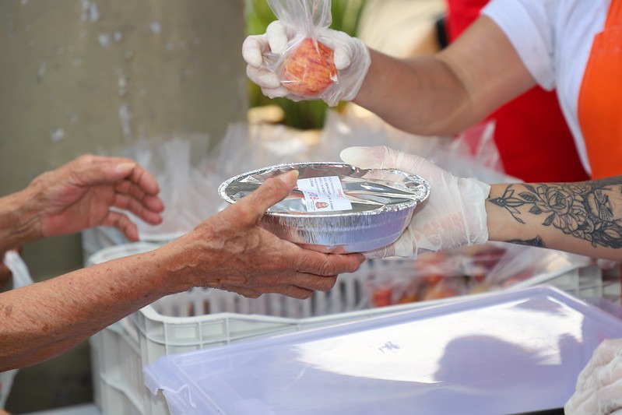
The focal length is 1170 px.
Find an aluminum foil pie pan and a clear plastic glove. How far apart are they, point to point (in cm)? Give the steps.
Aluminum foil pie pan: pixel (336, 204), depth ≈ 105.6 cm
Clear plastic glove: pixel (437, 210), depth ≈ 115.8 cm
Gap in the image plane ≈ 10.2 cm
Depth gap = 115.8 - 105.6 = 10.2 cm
Distance = √(gap in the image plane² + depth gap²) = √(10.2² + 10.2²) = 14.4 cm
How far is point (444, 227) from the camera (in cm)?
115.6
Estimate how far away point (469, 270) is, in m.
1.43
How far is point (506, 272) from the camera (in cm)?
141.9
